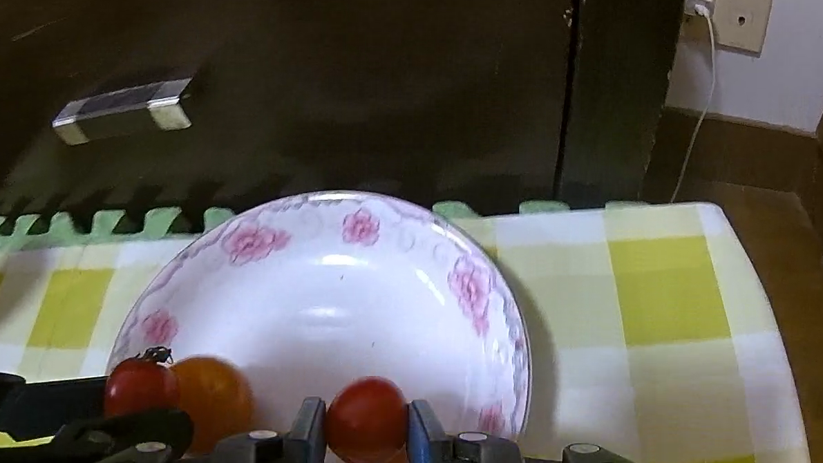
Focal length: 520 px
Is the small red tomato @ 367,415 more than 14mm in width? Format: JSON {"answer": true}
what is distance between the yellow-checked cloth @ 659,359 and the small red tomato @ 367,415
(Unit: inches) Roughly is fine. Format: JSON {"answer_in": 6}
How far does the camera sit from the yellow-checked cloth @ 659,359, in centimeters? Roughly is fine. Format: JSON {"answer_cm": 20}
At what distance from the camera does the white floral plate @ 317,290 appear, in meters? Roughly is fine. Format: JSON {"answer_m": 0.25}
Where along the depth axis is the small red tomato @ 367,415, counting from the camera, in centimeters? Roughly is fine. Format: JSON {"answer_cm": 14}
